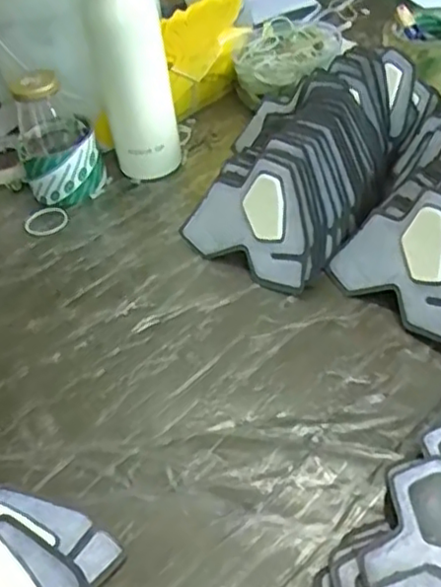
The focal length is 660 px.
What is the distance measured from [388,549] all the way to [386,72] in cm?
42.9

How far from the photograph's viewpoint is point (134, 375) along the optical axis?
49.7 centimetres

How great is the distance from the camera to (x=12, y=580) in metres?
0.38

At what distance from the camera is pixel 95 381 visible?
49.6cm

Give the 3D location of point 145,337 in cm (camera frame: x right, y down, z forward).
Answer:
(-6.0, 3.5, 52.3)

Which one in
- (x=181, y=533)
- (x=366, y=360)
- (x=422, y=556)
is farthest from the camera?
(x=366, y=360)

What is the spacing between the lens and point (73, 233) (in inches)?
25.43

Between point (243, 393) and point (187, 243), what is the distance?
0.18 meters

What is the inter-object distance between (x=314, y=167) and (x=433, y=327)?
15.9cm

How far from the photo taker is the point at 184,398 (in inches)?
18.57

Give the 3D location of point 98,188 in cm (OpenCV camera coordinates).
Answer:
(-12.9, -11.0, 68.5)

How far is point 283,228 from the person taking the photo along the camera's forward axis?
0.53m

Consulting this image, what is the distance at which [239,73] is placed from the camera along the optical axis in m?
0.75

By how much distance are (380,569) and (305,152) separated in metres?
0.32

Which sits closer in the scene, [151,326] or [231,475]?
[231,475]

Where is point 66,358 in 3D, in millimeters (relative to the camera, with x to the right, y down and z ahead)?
(-120, 51, 514)

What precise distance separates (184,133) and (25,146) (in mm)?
178

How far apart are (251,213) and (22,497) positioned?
0.28 metres

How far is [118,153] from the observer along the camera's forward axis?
0.69m

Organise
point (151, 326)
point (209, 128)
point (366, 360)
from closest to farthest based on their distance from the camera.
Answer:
point (366, 360) → point (151, 326) → point (209, 128)

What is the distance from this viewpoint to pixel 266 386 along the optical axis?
0.47 m

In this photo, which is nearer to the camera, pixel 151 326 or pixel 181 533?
pixel 181 533

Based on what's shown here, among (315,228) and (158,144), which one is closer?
(315,228)
